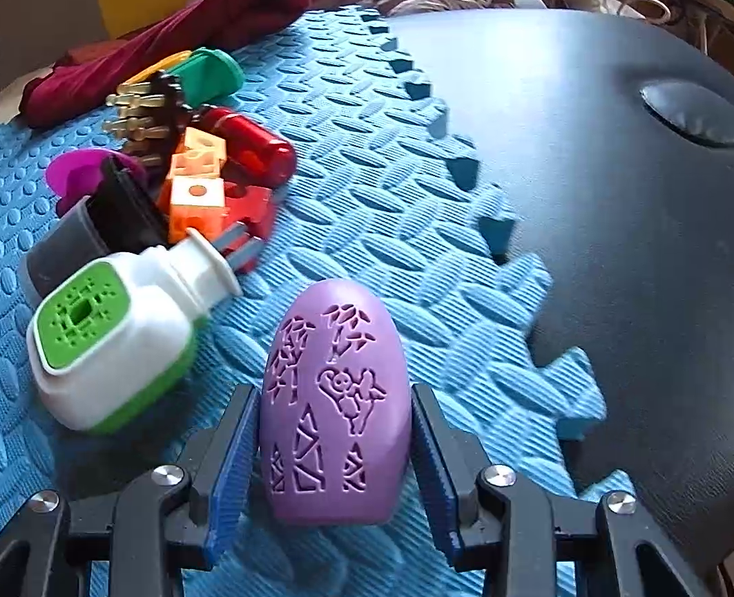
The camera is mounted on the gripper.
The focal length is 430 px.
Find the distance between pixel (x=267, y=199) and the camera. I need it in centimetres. 17.7 centimetres.
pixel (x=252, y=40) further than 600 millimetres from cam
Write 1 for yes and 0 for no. 0
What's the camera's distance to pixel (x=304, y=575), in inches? 4.1 inches.
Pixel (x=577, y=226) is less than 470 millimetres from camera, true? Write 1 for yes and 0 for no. 1
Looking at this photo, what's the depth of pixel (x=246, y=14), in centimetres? 30.9 centimetres.
